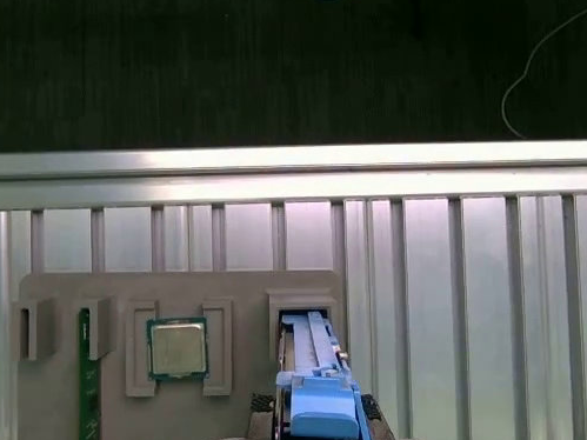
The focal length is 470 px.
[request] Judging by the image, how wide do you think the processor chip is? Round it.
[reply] Somewhere near 4cm.
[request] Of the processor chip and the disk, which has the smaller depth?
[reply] The nearer one is the disk.
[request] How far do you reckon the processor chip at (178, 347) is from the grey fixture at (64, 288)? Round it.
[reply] It comes to 8cm.
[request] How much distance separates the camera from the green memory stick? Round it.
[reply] Estimated at 28cm.
